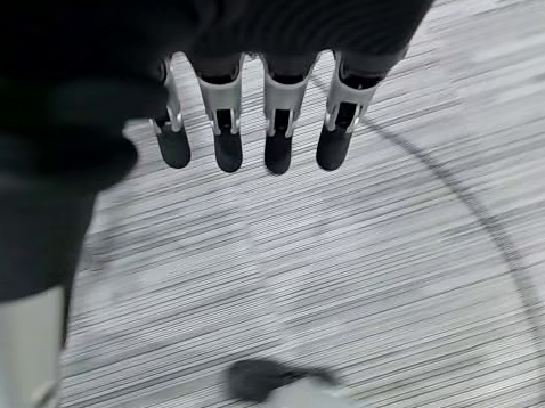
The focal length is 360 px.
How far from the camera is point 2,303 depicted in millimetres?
57

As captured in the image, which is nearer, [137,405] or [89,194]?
[89,194]

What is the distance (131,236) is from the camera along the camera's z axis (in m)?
0.56

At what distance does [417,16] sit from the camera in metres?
0.08

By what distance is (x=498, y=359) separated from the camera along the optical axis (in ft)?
1.74

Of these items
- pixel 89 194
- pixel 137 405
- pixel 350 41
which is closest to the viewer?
pixel 89 194

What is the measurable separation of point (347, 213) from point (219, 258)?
210mm

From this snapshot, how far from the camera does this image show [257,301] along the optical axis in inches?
21.27

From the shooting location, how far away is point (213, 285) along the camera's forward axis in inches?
21.40

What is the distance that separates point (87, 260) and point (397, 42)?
57.2 cm

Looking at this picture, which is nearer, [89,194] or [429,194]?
[89,194]

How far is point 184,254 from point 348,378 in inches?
12.17

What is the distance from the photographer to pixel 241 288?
0.54 metres

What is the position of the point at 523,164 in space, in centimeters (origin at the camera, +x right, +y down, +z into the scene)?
(38.1, -5.8, 58.2)

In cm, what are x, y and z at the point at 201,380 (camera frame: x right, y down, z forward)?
(-10.7, 26.5, 51.6)

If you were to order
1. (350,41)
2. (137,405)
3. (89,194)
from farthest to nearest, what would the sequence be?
(137,405)
(350,41)
(89,194)

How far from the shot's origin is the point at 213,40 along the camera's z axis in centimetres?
8.3

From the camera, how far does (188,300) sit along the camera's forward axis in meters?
0.54

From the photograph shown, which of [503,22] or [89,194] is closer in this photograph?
[89,194]

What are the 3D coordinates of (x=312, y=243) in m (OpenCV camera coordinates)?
(0.062, 0.062, 0.558)

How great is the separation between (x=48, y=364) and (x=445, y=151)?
615 mm

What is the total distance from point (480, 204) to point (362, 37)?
56.8 cm

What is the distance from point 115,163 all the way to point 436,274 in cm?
57.0
